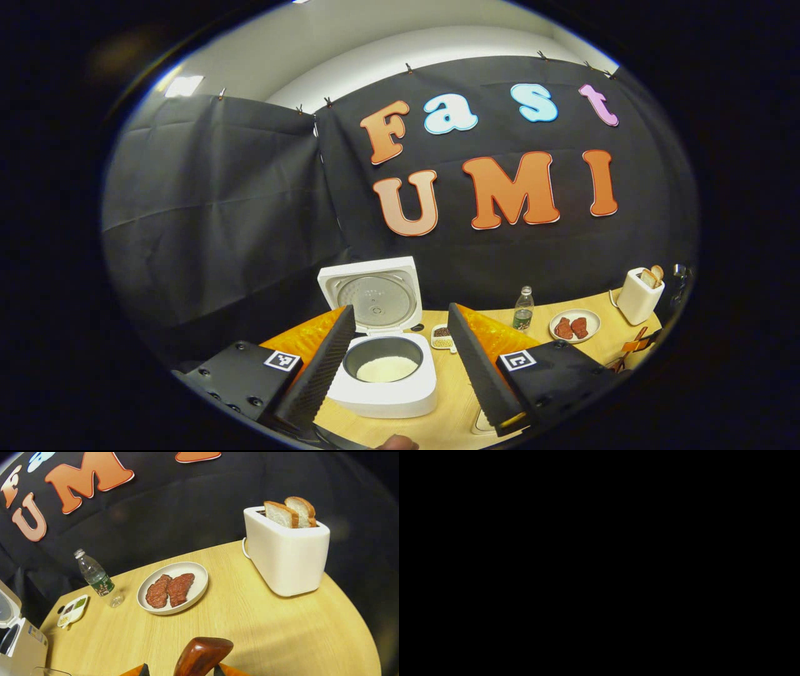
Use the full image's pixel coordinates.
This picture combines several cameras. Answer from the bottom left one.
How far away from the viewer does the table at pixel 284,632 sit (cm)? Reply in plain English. Relative to the camera, the table at pixel 284,632 sits at a depth of 24.2 cm.
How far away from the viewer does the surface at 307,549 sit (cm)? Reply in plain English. Relative to the camera, the surface at 307,549 sits at a depth of 23.2 cm.
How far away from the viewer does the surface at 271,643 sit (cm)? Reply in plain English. Relative to the camera, the surface at 271,643 sits at a depth of 23.2 cm.
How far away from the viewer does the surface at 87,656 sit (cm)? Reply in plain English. Relative to the camera, the surface at 87,656 sits at a depth of 29.0 cm.
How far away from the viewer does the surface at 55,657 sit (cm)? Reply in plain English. Relative to the camera, the surface at 55,657 sits at a depth of 29.6 cm.
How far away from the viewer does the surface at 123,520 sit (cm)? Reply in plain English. Relative to the camera, the surface at 123,520 sits at a depth of 58.3 cm.
